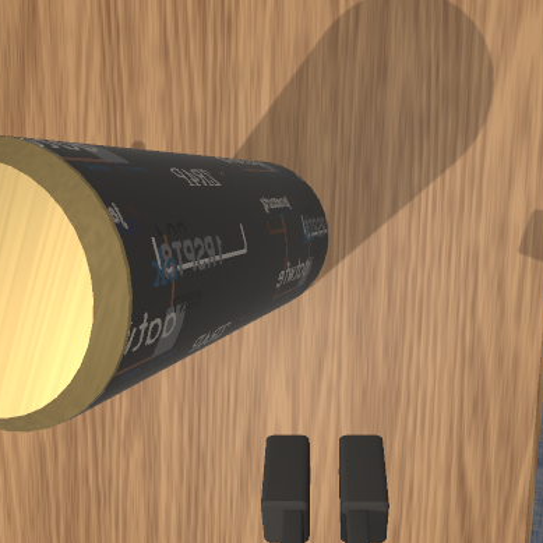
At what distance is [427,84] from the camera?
21.0 cm

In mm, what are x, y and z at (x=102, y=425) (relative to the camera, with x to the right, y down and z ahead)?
(-71, 64, 273)

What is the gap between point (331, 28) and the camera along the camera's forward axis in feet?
0.72

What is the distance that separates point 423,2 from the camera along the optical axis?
20.7cm

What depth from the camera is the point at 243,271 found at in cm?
15.3

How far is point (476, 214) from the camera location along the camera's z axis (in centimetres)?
21.0

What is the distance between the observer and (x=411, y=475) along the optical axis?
0.751 ft

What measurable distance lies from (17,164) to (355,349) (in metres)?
0.15

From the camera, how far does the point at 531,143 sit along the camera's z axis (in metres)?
0.20

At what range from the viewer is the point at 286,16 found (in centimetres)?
22.4

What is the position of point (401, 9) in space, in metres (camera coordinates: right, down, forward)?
(0.043, -0.086, 0.210)

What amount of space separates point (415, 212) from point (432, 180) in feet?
0.04

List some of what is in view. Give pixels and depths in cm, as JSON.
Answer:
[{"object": "can", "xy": [92, 268], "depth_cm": 10.4}]
